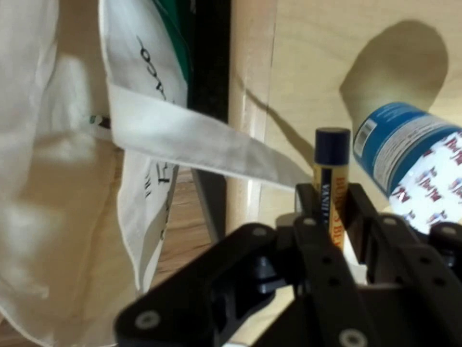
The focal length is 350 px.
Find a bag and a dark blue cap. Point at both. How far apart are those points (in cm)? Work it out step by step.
Bag: at (67, 76), depth ~ 49.2 cm
Dark blue cap: at (333, 138), depth ~ 15.2 cm
Offset across the image ~ 32.9 cm
Depth offset = 49.2 - 15.2 = 34.0 cm
Total distance = sqrt(offset across the image**2 + depth offset**2) = sqrt(32.9**2 + 34.0**2) = 47.3 cm
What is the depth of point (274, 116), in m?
0.277
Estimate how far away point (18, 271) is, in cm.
30.5
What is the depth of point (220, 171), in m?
0.196
